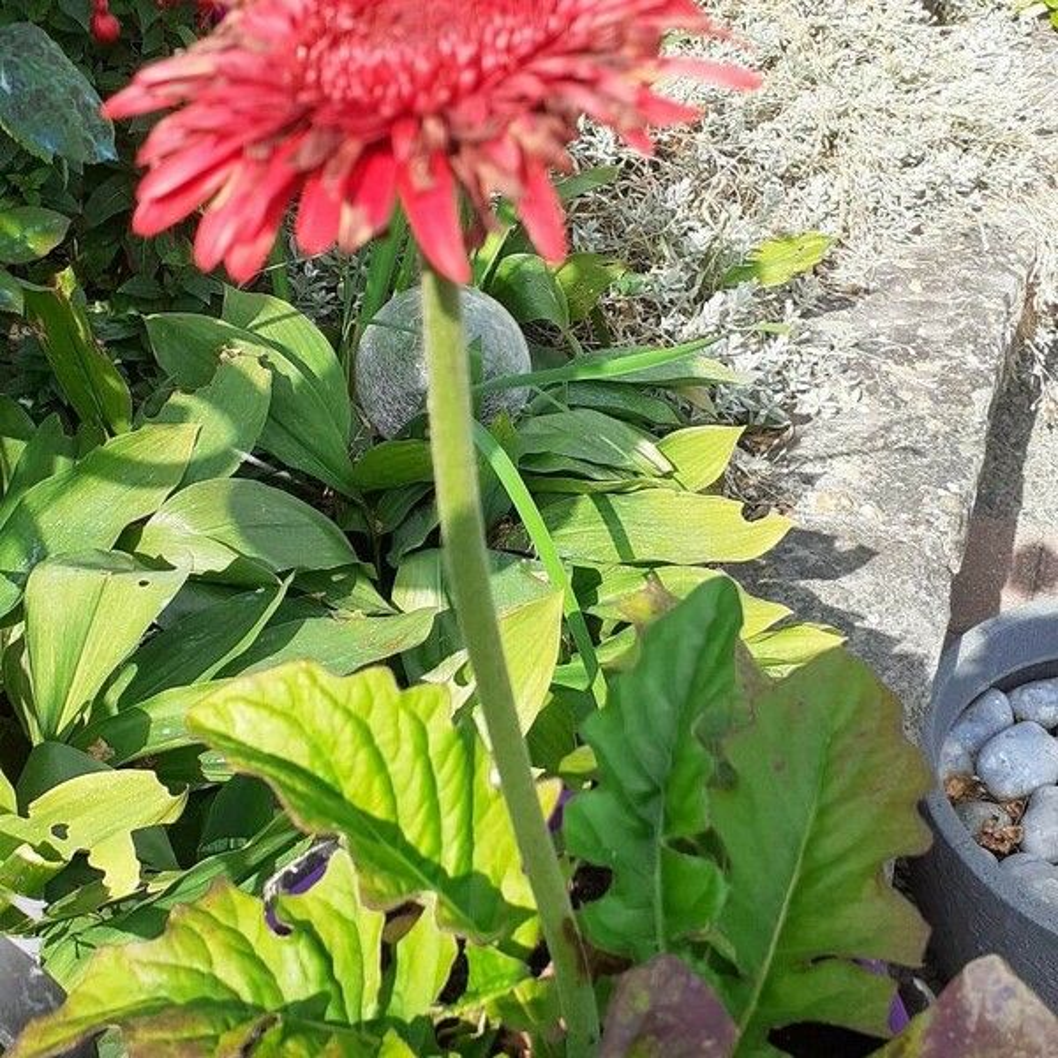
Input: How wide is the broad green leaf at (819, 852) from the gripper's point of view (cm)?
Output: The broad green leaf at (819, 852) is approximately 7 centimeters in width.
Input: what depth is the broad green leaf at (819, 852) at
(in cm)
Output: Relative to the camera, the broad green leaf at (819, 852) sits at a depth of 76 centimeters.
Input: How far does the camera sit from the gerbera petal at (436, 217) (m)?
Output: The depth of the gerbera petal at (436, 217) is 0.52 meters.
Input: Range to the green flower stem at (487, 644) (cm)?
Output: The depth of the green flower stem at (487, 644) is 60 centimeters.
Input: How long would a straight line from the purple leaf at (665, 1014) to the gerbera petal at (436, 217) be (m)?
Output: The estimated distance from the gerbera petal at (436, 217) to the purple leaf at (665, 1014) is 0.27 meters.
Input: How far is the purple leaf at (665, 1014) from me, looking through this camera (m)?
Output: From where the picture was taken, the purple leaf at (665, 1014) is about 0.66 meters away.
